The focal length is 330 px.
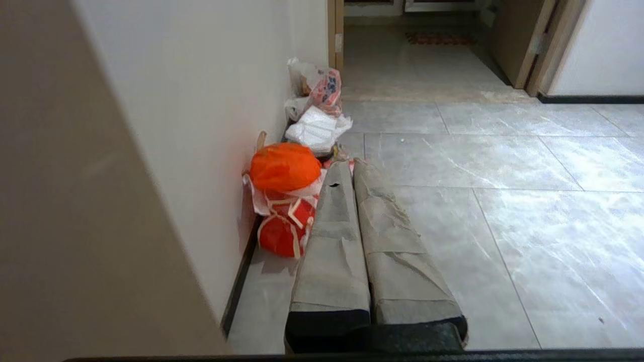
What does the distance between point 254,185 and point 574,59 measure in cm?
173.9

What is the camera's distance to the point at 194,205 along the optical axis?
2.114 ft

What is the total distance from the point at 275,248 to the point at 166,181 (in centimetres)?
50.0

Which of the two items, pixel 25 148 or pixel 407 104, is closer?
pixel 25 148

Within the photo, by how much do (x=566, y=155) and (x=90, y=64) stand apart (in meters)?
1.68

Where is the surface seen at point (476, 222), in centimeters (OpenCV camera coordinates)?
(51.3, 12.0, 109.0)

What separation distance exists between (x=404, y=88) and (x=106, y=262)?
202.1 centimetres

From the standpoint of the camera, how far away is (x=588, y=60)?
1622mm

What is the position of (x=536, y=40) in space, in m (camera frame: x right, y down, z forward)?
(1.153, -0.790, 1.753)

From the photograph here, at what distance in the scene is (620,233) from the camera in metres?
1.03

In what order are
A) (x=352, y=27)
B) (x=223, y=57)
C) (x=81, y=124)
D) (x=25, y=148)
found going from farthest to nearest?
(x=352, y=27) → (x=223, y=57) → (x=81, y=124) → (x=25, y=148)

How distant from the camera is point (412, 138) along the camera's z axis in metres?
1.52

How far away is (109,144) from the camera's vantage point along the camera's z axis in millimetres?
189

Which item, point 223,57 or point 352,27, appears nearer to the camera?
point 223,57

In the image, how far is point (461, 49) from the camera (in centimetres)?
260.8

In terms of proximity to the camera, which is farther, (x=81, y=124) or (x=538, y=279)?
(x=538, y=279)

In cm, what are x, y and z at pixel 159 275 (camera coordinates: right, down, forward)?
(-12.2, 6.7, 24.3)

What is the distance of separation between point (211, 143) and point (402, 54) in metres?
2.21

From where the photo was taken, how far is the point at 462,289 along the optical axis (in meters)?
0.89

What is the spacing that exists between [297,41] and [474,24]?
2.30 m

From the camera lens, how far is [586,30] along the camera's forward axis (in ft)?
5.06

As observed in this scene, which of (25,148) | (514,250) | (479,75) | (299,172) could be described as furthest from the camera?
(479,75)

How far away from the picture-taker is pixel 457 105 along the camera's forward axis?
1.78 meters
